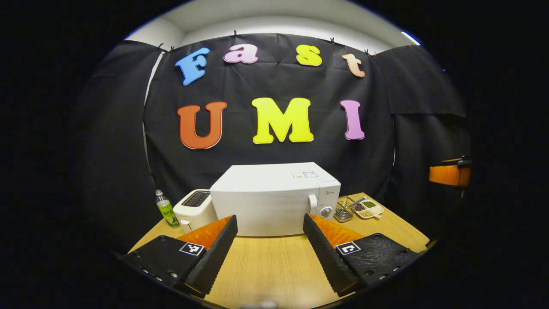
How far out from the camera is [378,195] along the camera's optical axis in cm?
79.5

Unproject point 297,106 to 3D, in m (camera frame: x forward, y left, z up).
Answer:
(0.733, -0.141, 0.327)

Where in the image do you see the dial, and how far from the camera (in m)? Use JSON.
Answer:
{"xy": [326, 211], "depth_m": 0.394}

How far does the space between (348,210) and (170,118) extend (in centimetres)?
104.8

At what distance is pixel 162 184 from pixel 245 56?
41.61 inches

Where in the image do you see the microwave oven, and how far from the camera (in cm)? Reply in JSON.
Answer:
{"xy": [274, 199], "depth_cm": 36.5}

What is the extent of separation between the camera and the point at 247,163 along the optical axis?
744mm

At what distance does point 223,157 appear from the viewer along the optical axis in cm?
71.2

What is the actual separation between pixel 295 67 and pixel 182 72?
0.73m

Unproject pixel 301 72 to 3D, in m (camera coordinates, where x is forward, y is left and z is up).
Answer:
(0.696, -0.177, 0.596)

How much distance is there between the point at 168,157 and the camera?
636 millimetres

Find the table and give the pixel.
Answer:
[270,266]

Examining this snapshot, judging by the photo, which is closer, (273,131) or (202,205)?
(202,205)

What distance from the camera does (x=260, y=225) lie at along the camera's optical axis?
0.39m

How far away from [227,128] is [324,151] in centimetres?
56.6

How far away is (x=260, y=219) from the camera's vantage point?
0.38 metres

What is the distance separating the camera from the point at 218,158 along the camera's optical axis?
70.7cm

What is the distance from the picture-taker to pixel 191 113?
63.6cm

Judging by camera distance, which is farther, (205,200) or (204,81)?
(204,81)

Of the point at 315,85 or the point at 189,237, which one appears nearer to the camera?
the point at 189,237
